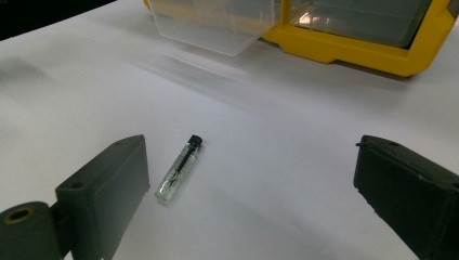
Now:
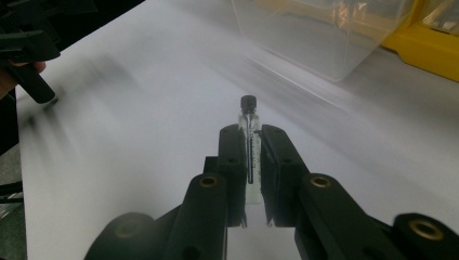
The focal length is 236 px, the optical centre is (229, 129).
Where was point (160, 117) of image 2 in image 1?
[75, 102]
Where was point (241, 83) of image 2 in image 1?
[158, 72]
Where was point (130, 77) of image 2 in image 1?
[43, 74]
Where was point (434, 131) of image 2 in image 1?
[304, 89]
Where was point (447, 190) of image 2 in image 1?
[313, 121]
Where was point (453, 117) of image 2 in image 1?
[315, 80]
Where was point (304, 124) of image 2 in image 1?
[212, 94]
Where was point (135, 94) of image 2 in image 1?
[48, 87]
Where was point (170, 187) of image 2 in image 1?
[80, 156]
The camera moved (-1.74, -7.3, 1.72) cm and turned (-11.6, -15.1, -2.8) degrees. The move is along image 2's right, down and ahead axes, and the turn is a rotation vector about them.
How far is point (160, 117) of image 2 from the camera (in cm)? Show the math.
In image 1: (75, 102)
Lens distortion: small
Corrected for the turn = (75, 102) rotated by (11.6, 15.1, 2.8) degrees = (150, 52)
Shift in y = 52 - 117 = -65 px
Pixels from centre = 52 - 129 = -77 px
Depth = (focal length * move down - pixels from centre * move ahead) / shift = (236 * (-7.3) - (-77) * 1.72) / (-65) = (-1722.8 - (-132.44)) / (-65) = -1590.36 / (-65) = 24.5 cm
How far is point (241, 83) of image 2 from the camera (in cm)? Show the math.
In image 1: (158, 72)
Lens distortion: small
Corrected for the turn = (158, 72) rotated by (11.6, 15.1, 2.8) degrees = (224, 20)
Shift in y = 20 - 83 = -63 px
Pixels from centre = 20 - 129 = -109 px
Depth = (focal length * move down - pixels from centre * move ahead) / shift = (236 * (-7.3) - (-109) * 1.72) / (-63) = (-1722.8 - (-187.48)) / (-63) = -1535.32 / (-63) = 24.4 cm
